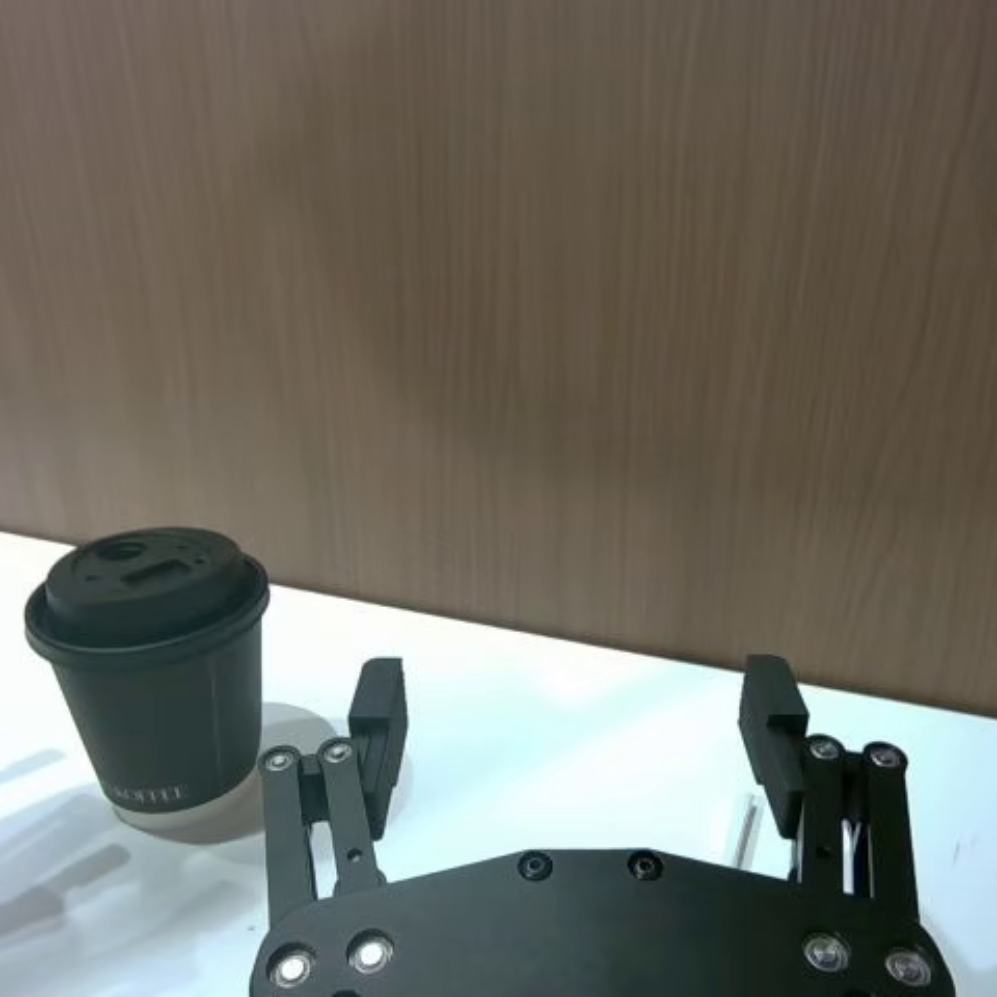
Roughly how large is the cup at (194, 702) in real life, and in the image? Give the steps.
Real size ≈ 12.4 cm
Edge pixels: (111, 536), (241, 796)
Size in the image = √((241 - 111)² + (796 - 536)²) = 291 px
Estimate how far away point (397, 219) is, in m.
0.421
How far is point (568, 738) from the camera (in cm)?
39.8
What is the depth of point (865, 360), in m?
0.372
